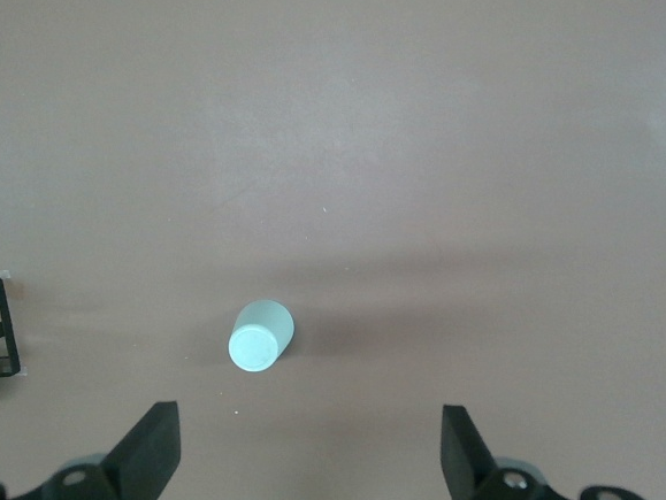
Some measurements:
Checking: how far is the pale mint cup near (259, 337) from my camera right now? [centimeters] No need to be exact. Return JSON.
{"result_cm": 50}
Along the viewing direction, how far away is point (142, 7)? [centimeters] No need to be exact. Return JSON.
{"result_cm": 54}
Estimate how far from the lens point (249, 129) is. [centimeters] No need to be exact. Return JSON.
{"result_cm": 55}
Depth to point (211, 382), please. [centimeters] No need to be exact. Return JSON.
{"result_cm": 60}
How far is point (558, 14) from point (38, 40)? [centimeters] No need to be exact. Return JSON.
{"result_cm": 63}
